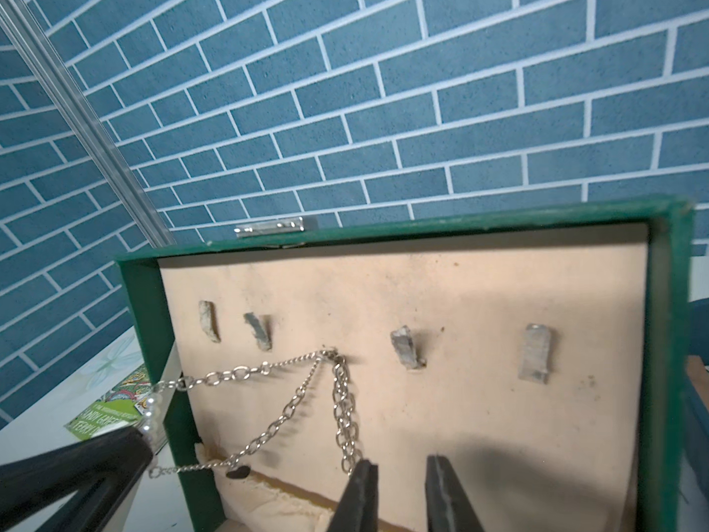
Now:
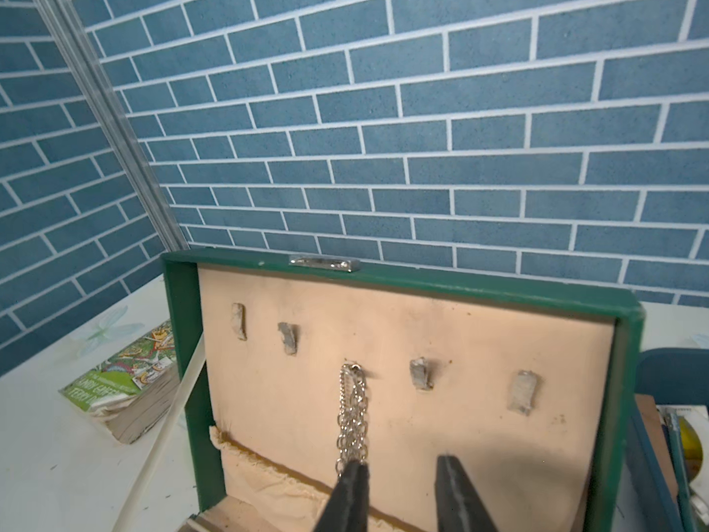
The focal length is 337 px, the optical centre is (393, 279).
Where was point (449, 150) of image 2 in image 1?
[439, 124]
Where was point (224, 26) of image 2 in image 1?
[195, 34]
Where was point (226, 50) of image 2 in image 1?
[200, 59]
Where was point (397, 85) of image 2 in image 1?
[375, 62]
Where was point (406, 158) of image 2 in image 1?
[394, 140]
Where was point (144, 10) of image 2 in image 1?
[117, 33]
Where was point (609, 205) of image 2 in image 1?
[620, 155]
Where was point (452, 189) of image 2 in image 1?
[447, 166]
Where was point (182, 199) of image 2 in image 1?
[180, 221]
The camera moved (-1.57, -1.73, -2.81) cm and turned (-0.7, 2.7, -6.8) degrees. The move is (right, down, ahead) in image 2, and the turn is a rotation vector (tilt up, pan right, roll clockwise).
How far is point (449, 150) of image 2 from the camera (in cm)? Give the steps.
Match in image 1: (439, 124)
Lens distortion: small, but non-square pixels can throw off triangulation
Depth by eye ≈ 43.7 cm
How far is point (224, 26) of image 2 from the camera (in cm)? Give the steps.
Match in image 1: (195, 34)
Lens distortion: small, but non-square pixels can throw off triangulation
Depth by eye ≈ 46.0 cm
